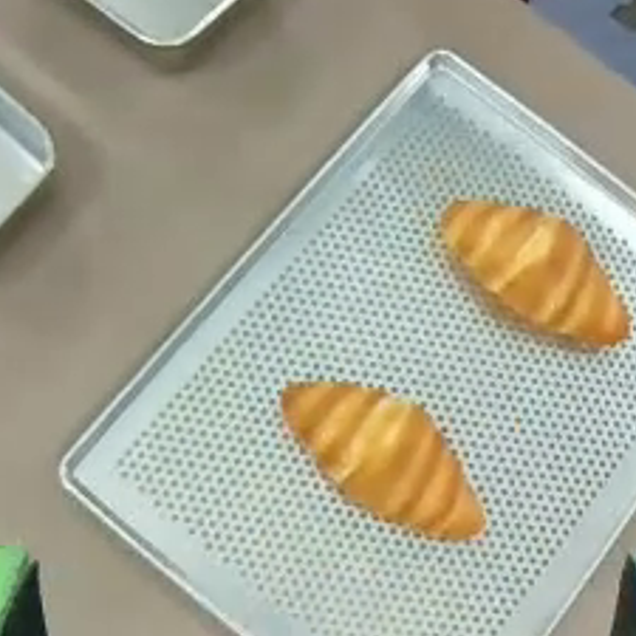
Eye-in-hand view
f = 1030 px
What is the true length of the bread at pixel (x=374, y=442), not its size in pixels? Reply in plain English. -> From one end to the other, the bread at pixel (x=374, y=442) is roughly 13.7 cm.
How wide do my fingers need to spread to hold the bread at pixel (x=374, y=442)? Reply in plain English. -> The bread at pixel (x=374, y=442) measures 6.9 cm across.
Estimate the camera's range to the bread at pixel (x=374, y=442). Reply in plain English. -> The bread at pixel (x=374, y=442) lies at roughly 60.6 cm from the camera.
